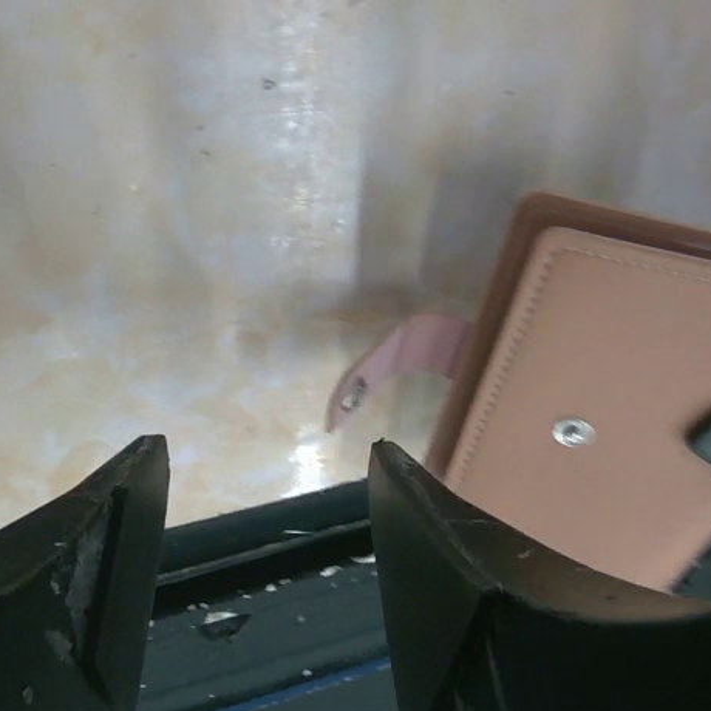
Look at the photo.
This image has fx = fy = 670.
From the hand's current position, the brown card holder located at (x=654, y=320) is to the right.
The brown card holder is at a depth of 150 mm.
